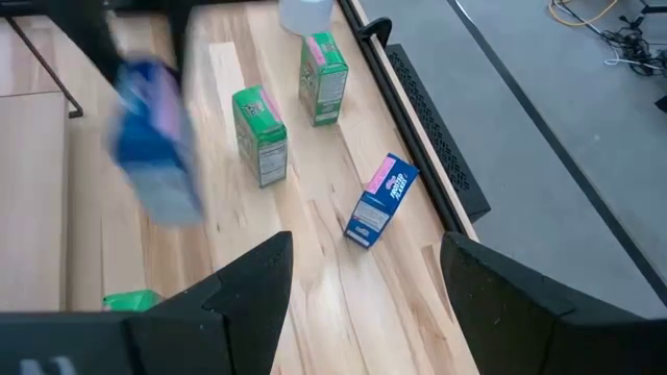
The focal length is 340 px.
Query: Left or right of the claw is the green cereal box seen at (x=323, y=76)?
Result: left
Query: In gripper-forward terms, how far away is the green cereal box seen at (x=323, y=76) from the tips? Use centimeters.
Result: 38.2 centimeters
